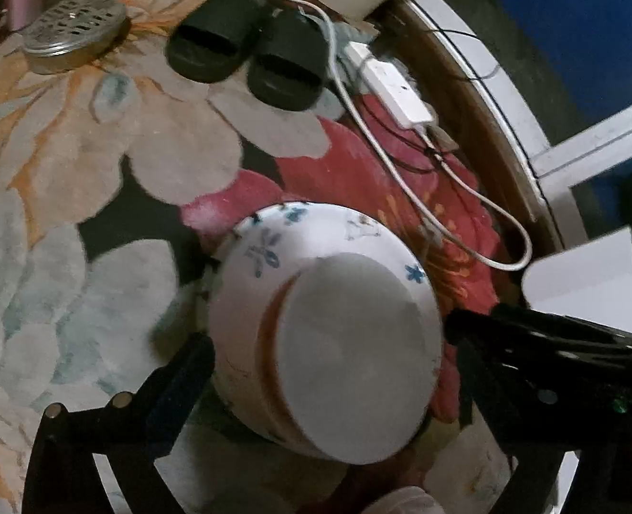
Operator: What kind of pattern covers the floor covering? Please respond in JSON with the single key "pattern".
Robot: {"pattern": "floral"}
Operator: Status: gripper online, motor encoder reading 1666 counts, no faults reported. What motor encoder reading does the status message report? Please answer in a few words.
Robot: 1666 counts
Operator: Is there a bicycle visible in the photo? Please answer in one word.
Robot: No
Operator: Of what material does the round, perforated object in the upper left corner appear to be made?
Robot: It appears to be made of metal.
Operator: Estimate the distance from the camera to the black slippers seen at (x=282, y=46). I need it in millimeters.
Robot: 275
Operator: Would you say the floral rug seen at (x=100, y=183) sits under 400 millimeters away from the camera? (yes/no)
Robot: yes
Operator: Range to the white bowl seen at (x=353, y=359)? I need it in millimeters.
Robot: 138
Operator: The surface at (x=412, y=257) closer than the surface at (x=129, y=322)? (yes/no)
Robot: no
